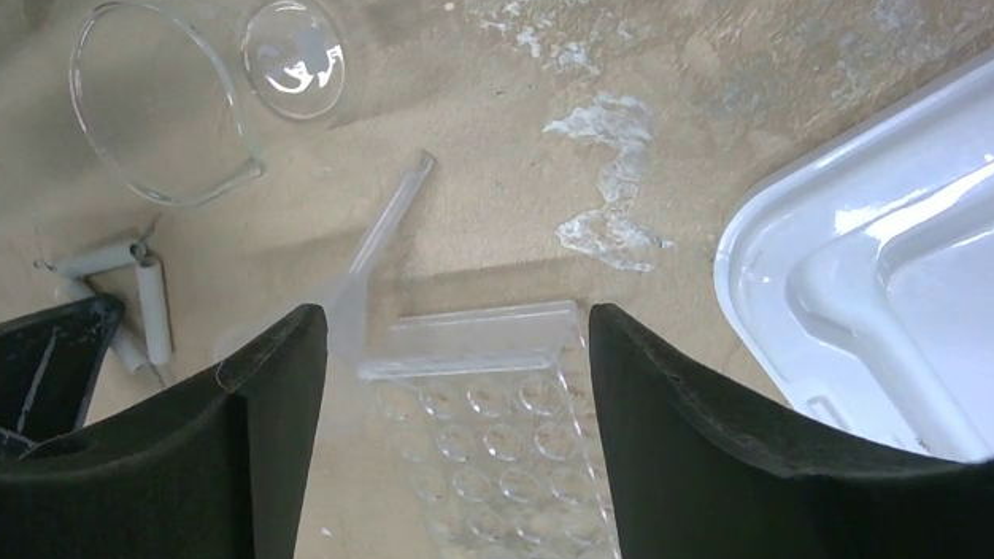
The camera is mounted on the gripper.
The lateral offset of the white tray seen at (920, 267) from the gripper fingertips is 12.5 cm right.
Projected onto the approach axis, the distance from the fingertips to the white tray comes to 2.9 cm.
